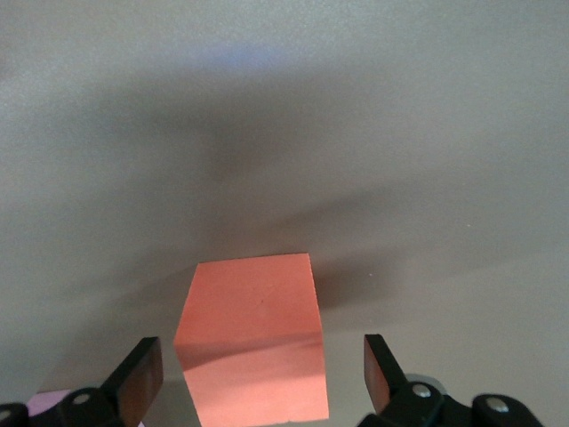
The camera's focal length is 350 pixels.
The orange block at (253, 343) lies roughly 2 cm from the fingertips.
